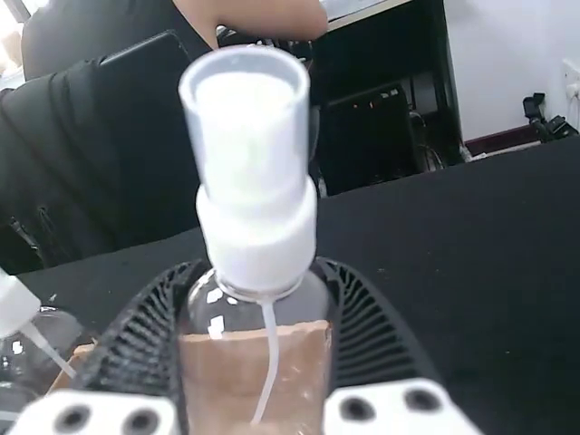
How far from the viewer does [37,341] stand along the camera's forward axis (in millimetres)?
176

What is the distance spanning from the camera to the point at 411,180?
0.328m

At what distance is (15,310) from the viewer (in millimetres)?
172

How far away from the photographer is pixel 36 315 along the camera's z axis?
177 millimetres

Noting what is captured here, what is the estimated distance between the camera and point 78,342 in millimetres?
187

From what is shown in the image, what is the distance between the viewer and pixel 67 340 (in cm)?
18.3
